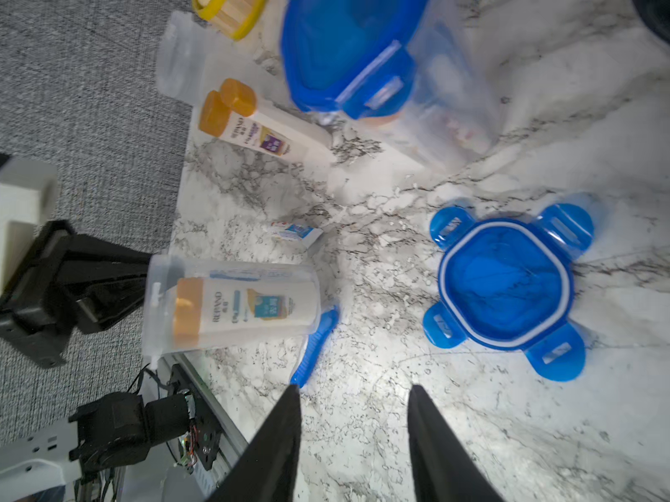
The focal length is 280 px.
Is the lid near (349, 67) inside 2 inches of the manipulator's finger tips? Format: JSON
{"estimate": false}

